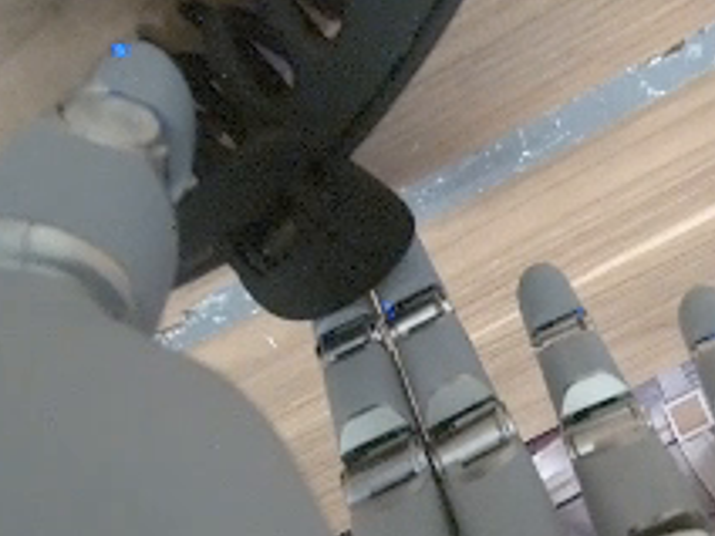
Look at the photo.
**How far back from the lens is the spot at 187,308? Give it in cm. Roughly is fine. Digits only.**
24

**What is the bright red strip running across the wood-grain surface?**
The strip is grey, not red; it resembles tape.

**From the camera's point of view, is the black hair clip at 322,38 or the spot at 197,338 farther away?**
spot at 197,338

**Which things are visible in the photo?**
The photo shows a grey robotic hand, a black hair clip, a wood-grain surface with a strip of grey tape, and part of a patterned surface.

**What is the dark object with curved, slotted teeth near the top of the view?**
It appears to be a claw-style hair clip.

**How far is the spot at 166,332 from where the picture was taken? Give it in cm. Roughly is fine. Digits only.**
25

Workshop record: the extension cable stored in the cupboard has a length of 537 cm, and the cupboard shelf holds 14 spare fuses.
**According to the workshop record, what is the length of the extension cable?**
537 cm

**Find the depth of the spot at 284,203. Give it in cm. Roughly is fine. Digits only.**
15

